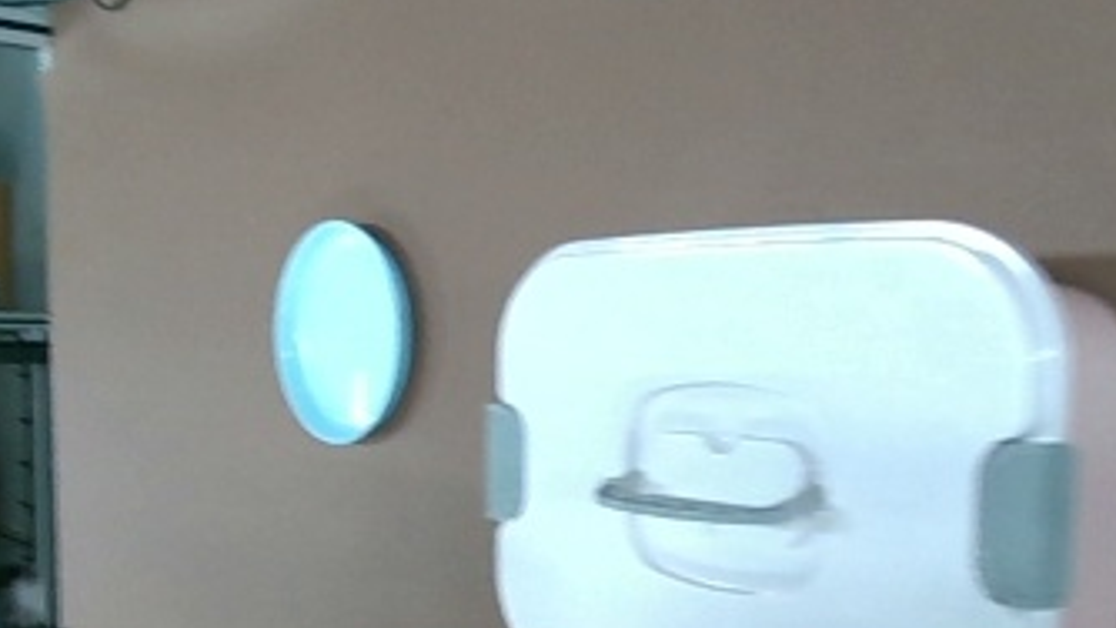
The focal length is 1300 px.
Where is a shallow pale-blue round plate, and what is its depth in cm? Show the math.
Location: (342, 308)
Endpoints: (344, 222), (344, 442)
Apparent span = 442 − 222 = 220 px
True span ≈ 18.3 cm
Depth = focal length × true span / apparent span = 1300 × 18.3 / 220 = 108.1 cm
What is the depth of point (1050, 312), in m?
0.50
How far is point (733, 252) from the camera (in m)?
0.59
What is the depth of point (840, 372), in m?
0.56
